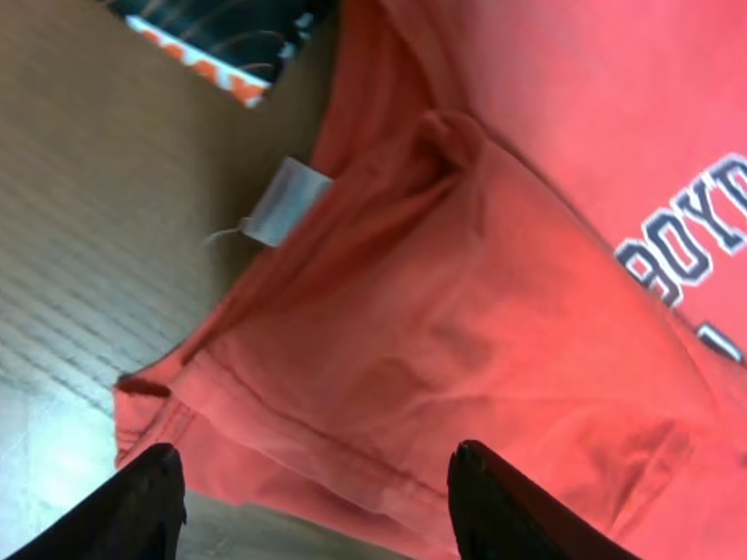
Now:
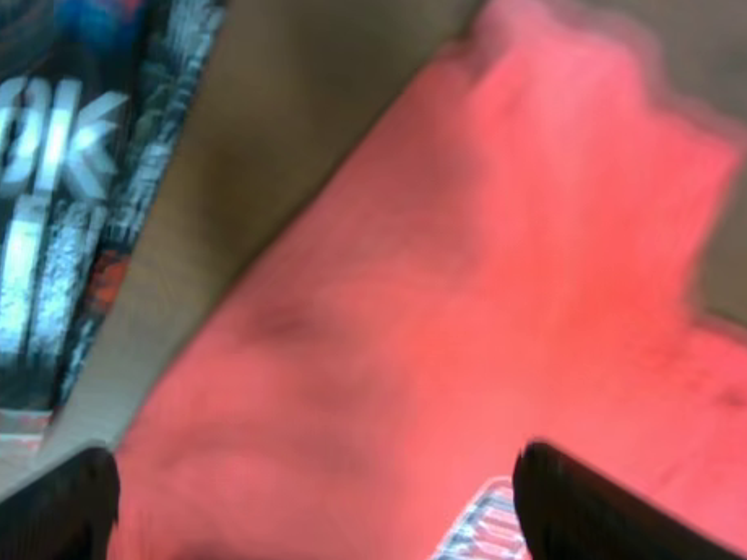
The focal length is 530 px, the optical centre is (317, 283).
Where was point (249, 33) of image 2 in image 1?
out of view
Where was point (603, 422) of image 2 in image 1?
out of view
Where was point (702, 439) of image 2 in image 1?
out of view
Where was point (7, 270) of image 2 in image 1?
out of view
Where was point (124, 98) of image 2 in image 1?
out of view
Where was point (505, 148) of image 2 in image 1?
out of view
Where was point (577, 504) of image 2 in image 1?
on the gripper
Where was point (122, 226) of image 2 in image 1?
out of view
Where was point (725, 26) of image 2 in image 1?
out of view
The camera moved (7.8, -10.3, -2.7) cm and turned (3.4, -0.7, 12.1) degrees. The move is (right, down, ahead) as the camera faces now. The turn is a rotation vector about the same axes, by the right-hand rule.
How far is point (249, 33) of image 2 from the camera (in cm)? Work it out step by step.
Same point in image 1: out of view, so can't triangulate
Depth by eye ≈ 25.0 cm
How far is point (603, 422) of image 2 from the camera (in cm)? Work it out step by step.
Same point in image 1: out of view, so can't triangulate
Depth by eye ≈ 28.1 cm
